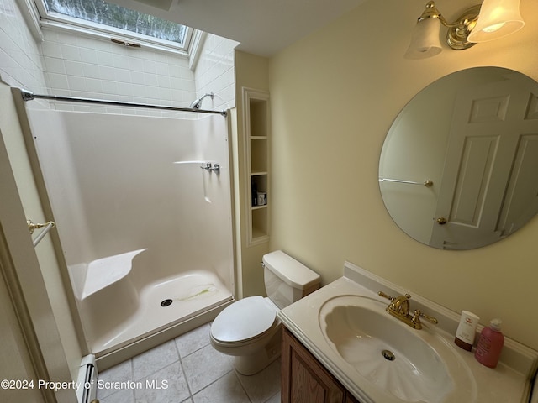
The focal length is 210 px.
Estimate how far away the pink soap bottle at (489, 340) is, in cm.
71.7
